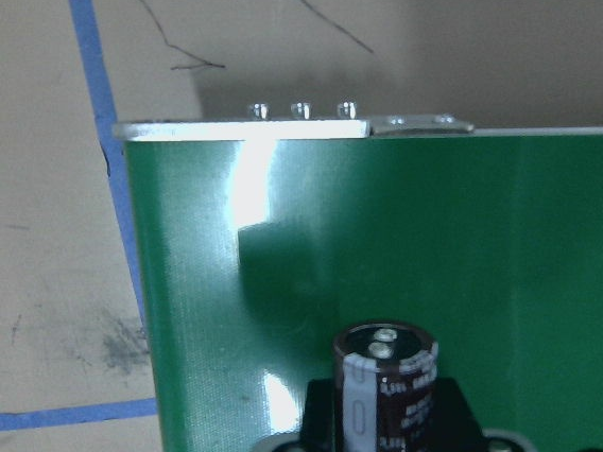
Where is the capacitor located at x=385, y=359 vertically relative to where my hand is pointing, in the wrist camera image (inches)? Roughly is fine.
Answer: up 1
